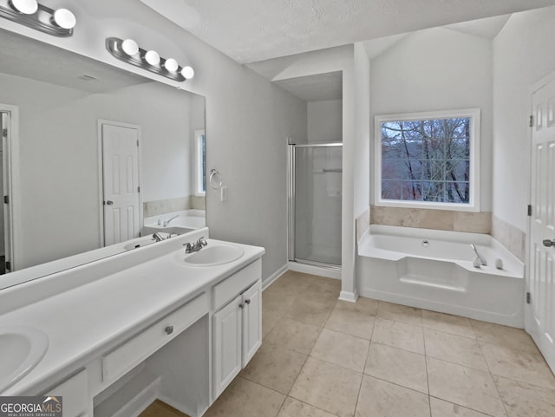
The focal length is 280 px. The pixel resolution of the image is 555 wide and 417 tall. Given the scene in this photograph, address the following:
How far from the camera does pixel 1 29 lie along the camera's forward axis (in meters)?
1.16

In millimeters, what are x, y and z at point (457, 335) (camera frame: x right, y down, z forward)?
(1521, 1078, 2385)

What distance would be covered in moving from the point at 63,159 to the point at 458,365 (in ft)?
9.11

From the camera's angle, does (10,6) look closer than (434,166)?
Yes

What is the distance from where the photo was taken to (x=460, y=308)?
8.87ft

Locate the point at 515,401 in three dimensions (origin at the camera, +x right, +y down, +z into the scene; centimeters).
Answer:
(142, 115, 168)

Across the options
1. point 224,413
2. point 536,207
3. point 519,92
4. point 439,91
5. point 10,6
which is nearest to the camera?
point 10,6

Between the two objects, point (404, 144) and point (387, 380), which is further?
point (404, 144)

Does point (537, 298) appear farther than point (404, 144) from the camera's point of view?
No

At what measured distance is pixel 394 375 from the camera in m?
1.91

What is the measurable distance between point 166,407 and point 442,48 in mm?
4530

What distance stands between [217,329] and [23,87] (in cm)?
145

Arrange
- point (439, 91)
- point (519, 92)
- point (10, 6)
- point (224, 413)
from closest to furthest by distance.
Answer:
point (10, 6) < point (224, 413) < point (519, 92) < point (439, 91)

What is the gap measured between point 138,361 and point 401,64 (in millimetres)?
4186

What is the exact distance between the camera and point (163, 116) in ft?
6.38

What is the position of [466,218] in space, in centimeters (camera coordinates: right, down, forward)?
(237, 13, 352)

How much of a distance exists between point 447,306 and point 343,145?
189cm

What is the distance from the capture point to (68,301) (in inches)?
49.9

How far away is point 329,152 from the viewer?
3750 mm

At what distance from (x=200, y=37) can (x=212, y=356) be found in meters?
2.20

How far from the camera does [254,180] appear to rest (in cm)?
303

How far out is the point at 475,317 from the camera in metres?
2.64

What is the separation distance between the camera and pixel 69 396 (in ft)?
2.89
